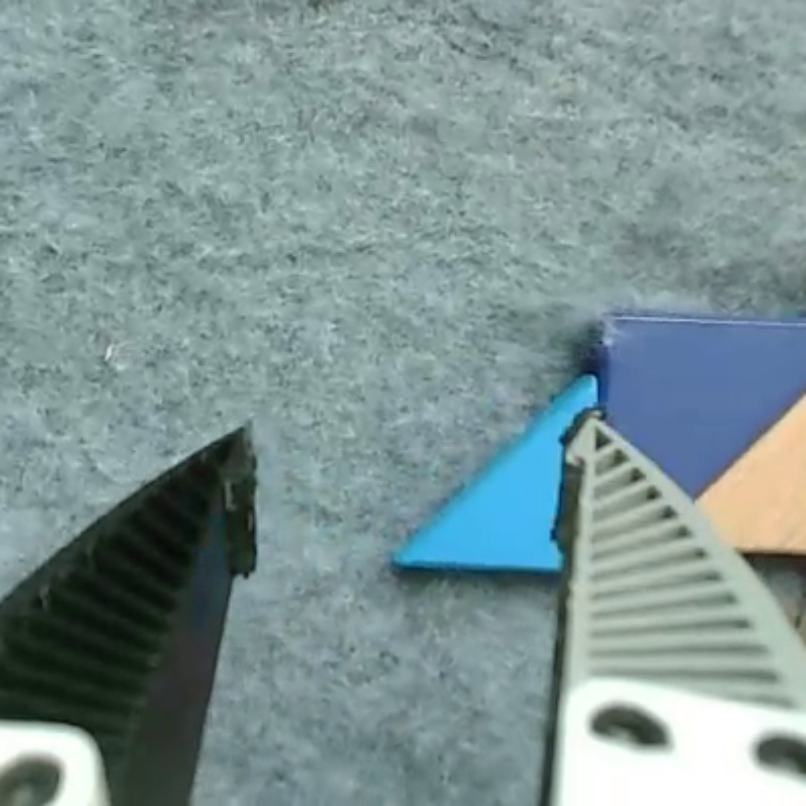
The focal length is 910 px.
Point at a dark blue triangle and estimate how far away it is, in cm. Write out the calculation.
Pixel: (695, 386)
Edges: (730, 464), (732, 318)
Apparent size = √((732 - 730)² + (464 - 318)²) = 146 px
Actual size ≈ 2.5 cm
Distance = focal length × actual size / apparent size = 910 × 2.5 / 146 = 15.6 cm
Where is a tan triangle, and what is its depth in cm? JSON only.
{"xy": [776, 501], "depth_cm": 15.9}
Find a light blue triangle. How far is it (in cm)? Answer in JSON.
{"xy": [497, 524], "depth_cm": 15.8}
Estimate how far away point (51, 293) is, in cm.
16.9
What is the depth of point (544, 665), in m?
0.166
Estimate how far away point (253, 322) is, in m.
0.169
